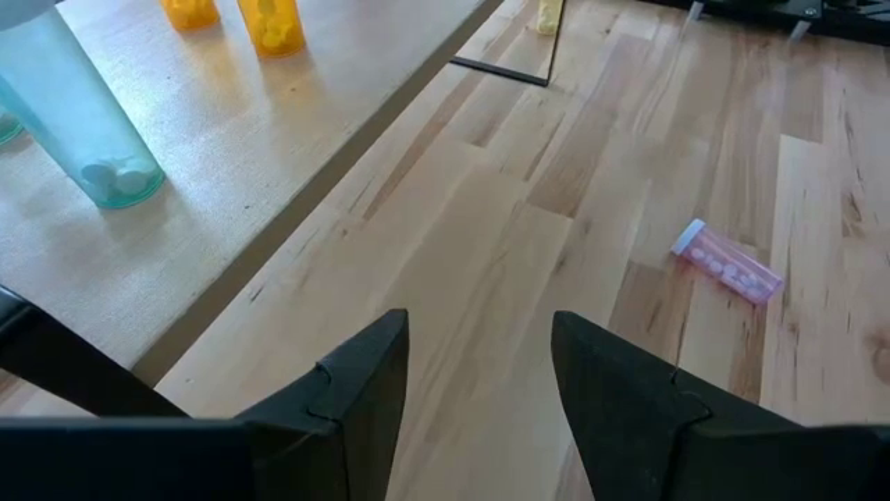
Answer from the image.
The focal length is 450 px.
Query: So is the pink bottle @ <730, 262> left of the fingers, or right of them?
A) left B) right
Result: B
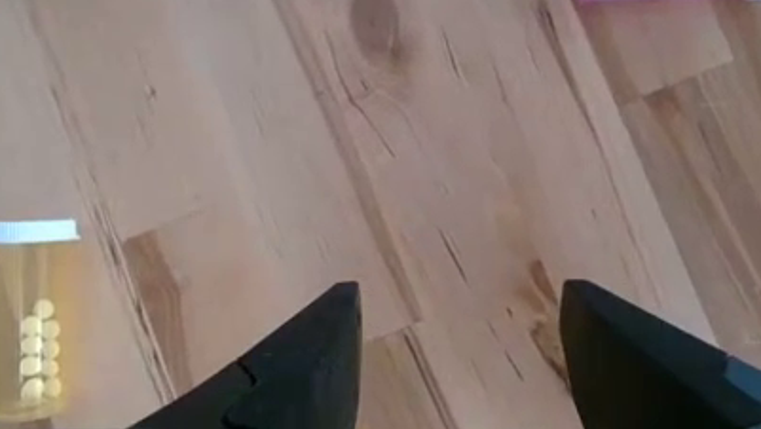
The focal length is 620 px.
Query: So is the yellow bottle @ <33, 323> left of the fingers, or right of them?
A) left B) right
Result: A
